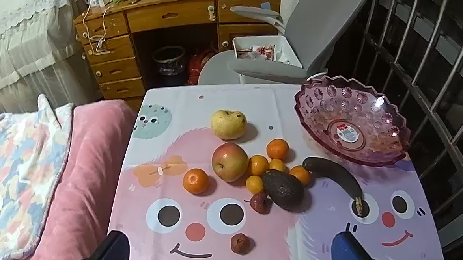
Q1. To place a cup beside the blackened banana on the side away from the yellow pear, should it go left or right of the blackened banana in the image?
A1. right

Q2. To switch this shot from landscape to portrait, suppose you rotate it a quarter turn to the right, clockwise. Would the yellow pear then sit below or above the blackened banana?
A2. above

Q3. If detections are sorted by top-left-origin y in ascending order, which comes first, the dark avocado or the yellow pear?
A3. the yellow pear

